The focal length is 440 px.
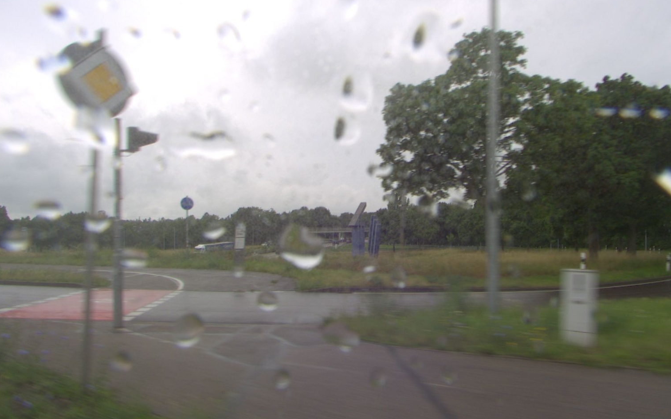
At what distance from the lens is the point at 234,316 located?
907 cm

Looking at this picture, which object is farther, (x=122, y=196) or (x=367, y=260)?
(x=367, y=260)

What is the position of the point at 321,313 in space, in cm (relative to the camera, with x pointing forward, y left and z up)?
(983, 32, -228)

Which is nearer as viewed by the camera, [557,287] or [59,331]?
[59,331]

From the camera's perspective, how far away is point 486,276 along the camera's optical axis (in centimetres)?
1832

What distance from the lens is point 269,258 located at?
23.4 meters

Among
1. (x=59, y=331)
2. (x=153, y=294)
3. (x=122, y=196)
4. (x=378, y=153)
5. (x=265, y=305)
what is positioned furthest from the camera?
(x=378, y=153)

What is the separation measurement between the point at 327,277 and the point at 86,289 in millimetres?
7997

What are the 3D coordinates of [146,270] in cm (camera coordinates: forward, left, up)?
(1924, 823, -258)

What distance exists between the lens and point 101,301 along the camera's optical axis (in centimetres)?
1131

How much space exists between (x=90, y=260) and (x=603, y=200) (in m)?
28.4

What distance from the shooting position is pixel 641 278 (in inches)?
803

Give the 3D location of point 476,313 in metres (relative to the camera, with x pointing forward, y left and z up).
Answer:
(7.04, -2.34, -1.66)

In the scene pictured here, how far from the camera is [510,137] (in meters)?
16.7

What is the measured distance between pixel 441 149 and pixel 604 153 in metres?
9.07

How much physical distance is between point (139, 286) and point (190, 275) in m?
2.85

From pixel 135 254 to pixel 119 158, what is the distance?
745 inches

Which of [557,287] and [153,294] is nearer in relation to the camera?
[153,294]

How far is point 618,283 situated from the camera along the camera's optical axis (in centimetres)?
1834

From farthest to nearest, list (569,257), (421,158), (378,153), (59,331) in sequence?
(569,257) → (378,153) → (421,158) → (59,331)

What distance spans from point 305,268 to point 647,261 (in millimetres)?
22916

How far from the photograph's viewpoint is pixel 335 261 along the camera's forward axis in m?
20.4

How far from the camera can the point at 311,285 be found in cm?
1484
